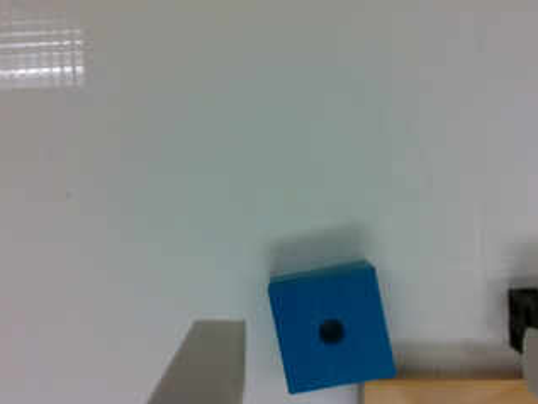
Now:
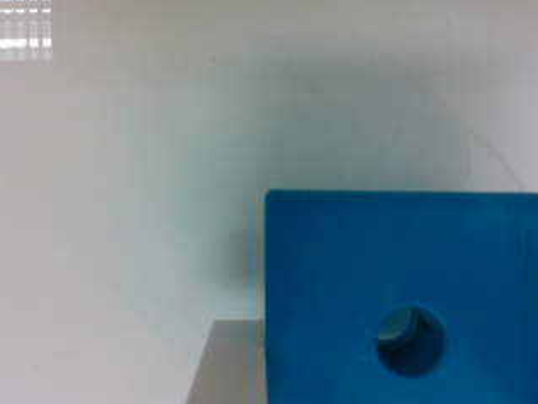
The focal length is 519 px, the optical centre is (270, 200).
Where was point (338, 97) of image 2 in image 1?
[317, 219]
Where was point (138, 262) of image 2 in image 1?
[223, 300]
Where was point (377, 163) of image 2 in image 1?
[337, 250]
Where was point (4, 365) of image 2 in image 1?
[160, 351]
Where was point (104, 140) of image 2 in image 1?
[206, 242]
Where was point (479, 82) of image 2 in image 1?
[385, 210]
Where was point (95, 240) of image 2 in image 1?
[203, 290]
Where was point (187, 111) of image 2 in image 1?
[245, 227]
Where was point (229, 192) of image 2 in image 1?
[266, 265]
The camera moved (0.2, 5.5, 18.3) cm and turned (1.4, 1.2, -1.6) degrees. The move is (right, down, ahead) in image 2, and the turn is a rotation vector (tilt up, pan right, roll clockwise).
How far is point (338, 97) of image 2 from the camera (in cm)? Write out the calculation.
In image 1: (317, 219)
Lens distortion: small
Without the rotation = (317, 219) rotated by (-1.4, -1.2, 1.6) degrees = (305, 233)
Disparity in y = 233 − 97 = 136 px
Pixels from centre = 233 − 200 = 33 px
Depth = (focal length × move down − pixels from centre × move ahead) / disparity = (519 × 5.5 − 33 × 18.3) / 136 = (2854.5 − 603.9) / 136 = 2250.6 / 136 = 16.5 cm
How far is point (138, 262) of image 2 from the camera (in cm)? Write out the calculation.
In image 1: (223, 300)
Lens distortion: small
Without the rotation = (223, 300) rotated by (-1.4, -1.2, 1.6) degrees = (209, 312)
Disparity in x = 209 − 138 = 71 px
Pixels from centre = 209 − 270 = -61 px
Depth = (focal length × move right − pixels from centre × move ahead) / disparity = (519 × 0.2 − (-61) × 18.3) / 71 = (103.8 − (-1116.3)) / 71 = 1220.1 / 71 = 17.2 cm
